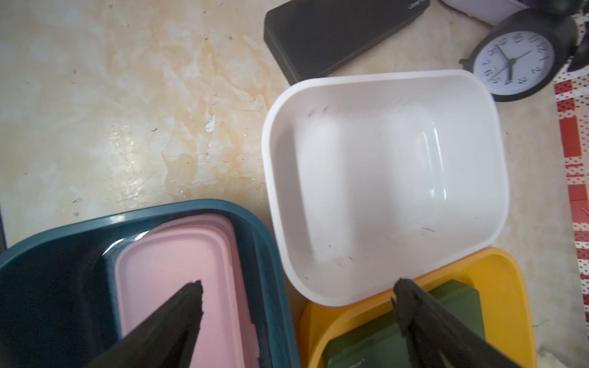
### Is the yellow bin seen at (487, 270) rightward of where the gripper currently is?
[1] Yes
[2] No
1

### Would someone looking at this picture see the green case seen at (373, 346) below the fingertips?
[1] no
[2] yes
2

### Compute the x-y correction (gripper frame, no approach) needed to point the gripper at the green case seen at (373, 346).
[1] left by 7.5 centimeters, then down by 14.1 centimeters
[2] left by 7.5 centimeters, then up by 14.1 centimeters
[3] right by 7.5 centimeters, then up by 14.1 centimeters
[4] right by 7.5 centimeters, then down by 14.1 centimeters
4

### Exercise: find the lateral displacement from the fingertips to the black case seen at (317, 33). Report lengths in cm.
right by 1.9 centimeters

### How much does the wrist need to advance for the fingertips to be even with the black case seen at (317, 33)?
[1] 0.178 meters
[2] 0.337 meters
1

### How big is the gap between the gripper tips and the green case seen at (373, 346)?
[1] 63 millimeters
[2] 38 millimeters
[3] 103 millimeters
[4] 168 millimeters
4

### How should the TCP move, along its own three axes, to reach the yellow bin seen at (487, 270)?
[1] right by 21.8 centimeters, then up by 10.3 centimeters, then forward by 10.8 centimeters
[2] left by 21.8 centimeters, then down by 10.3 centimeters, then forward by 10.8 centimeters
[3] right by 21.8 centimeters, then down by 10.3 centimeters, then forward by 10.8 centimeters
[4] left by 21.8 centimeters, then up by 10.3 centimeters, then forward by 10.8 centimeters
3

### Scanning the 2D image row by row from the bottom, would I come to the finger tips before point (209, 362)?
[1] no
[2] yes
1

